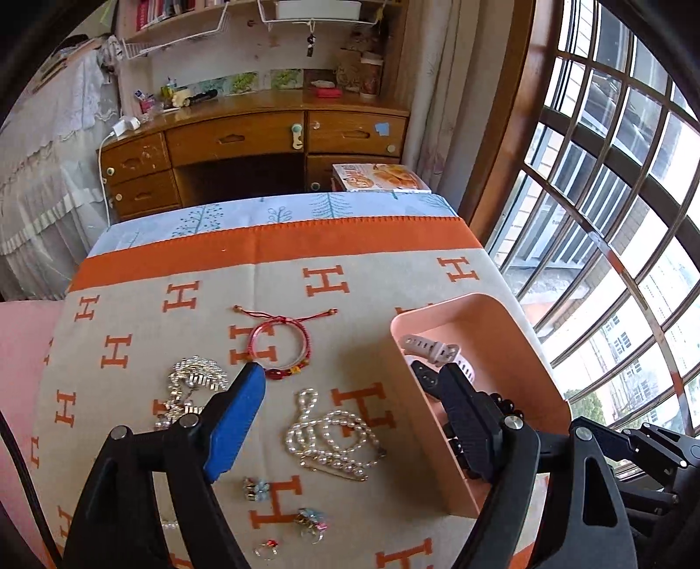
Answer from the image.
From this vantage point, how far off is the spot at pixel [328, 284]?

Approx. 0.297 metres.

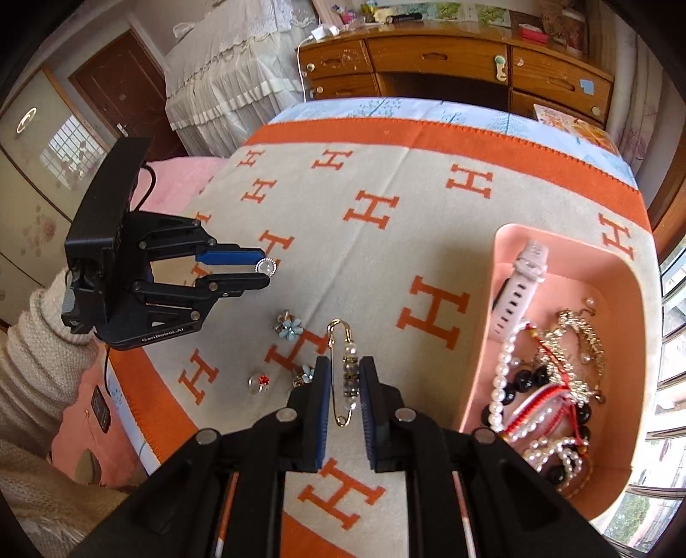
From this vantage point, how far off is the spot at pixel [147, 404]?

Approx. 0.227 metres.

